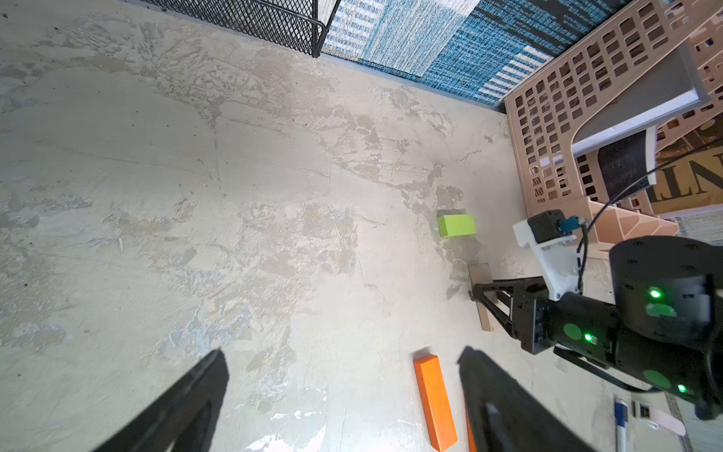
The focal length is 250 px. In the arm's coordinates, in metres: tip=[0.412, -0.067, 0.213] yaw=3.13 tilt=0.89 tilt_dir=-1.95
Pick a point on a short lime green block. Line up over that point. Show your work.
Short lime green block: at (456, 226)
Spot straight below the gripper: (279, 334)
Gap right in the picture ≈ 0.242 m
Gap up in the picture ≈ 0.133 m
Picture right, in the arm's axes = (cos(yaw), sin(yaw)) = (cos(3.13), sin(3.13)) = (-1.000, 0.012)
Picture up, in the arm's axes = (-sin(yaw), cos(yaw)) = (-0.012, -1.000)
Move = gap right * picture right + gap up * picture up = 0.242 * (-1.000, 0.012) + 0.133 * (-0.012, -1.000) = (-0.244, -0.130) m
Goal = tip + move = (0.412, -0.067) + (-0.244, -0.130) = (0.168, -0.197) m
Length of the move = sqrt((-0.244)^2 + (-0.130)^2) = 0.276 m
Lined up before moving (within 0.02 m)? 0.276 >= 0.02, so no
